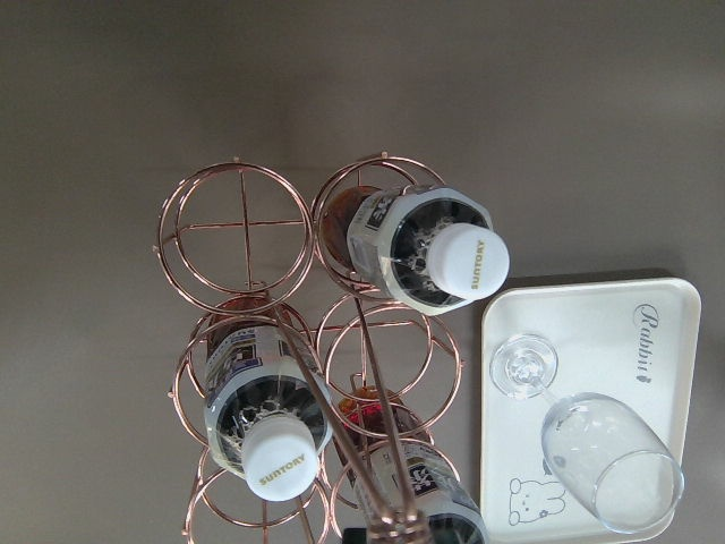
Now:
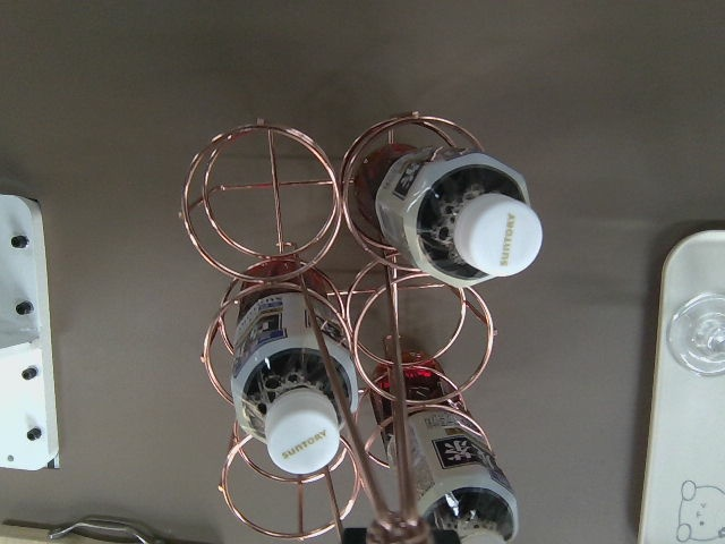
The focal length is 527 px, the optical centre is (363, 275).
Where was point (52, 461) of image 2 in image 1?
out of view
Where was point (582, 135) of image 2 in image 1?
hidden
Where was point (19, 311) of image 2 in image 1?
out of view
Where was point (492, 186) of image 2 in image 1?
moved
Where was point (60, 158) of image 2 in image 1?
out of view
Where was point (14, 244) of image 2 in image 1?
out of view
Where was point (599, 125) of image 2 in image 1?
hidden
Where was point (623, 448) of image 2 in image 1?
[462, 458]
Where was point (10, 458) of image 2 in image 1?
out of view
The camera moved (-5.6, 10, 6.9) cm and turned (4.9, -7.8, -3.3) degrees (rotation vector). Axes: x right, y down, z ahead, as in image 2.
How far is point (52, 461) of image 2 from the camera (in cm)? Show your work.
Same point in image 1: out of view, so can't triangulate
Depth: about 50.8 cm
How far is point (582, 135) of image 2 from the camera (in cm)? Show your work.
Same point in image 1: hidden, so can't triangulate
Depth: about 40.9 cm
